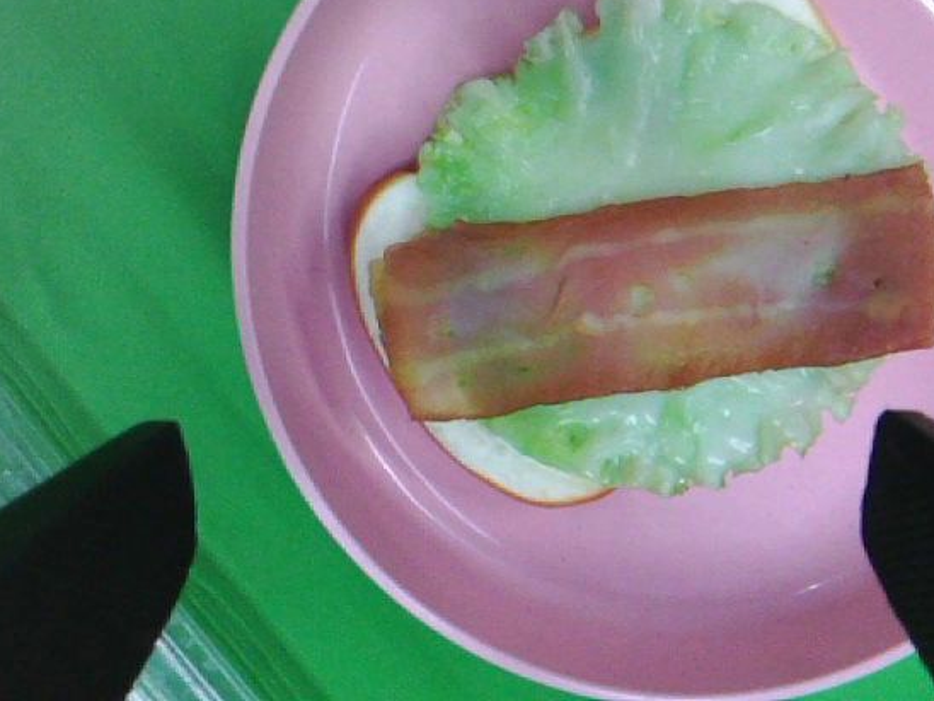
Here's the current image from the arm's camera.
Input: L/R offset to the bacon strip at [668, 292] from the tips?
Options: left 3 cm | right 3 cm
Output: right 3 cm
Input: Give me the range from the camera to the bacon strip at [668, 292].
Options: 26 cm | 18 cm | 12 cm
Output: 18 cm
